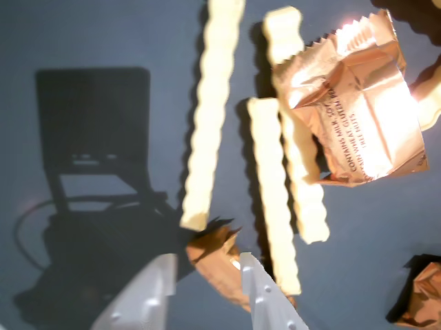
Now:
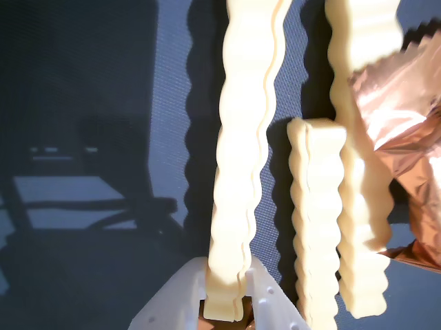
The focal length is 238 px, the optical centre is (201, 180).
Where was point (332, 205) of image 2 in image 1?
[277, 153]
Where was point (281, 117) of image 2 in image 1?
[243, 98]
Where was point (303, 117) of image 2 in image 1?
[258, 97]
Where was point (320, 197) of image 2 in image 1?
[269, 148]
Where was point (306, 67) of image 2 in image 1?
[256, 65]
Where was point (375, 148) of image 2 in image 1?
[291, 108]
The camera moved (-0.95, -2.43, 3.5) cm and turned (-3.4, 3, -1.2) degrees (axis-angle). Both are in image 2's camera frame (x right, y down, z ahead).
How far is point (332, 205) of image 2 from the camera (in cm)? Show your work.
In image 1: (277, 153)
Lens distortion: small
Without the rotation = (277, 153) rotated by (3.4, -3, 1.2) degrees = (265, 141)
Parallax in x = 265 - 332 = -67 px
Pixels from centre = 265 - 201 = 64 px
Depth = (focal length * move right - pixels from centre * move ahead) / parallax = (238 * (-0.95) - 64 * 3.5) / (-67) = (-226.1 - 224) / (-67) = -450.1 / (-67) = 6.7 cm
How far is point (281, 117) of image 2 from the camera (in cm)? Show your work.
In image 1: (243, 98)
Lens distortion: small
Without the rotation = (243, 98) rotated by (3.4, -3, 1.2) degrees = (233, 83)
Parallax in x = 233 - 281 = -48 px
Pixels from centre = 233 - 201 = 32 px
Depth = (focal length * move right - pixels from centre * move ahead) / parallax = (238 * (-0.95) - 32 * 3.5) / (-48) = (-226.1 - 112) / (-48) = -338.1 / (-48) = 7.0 cm
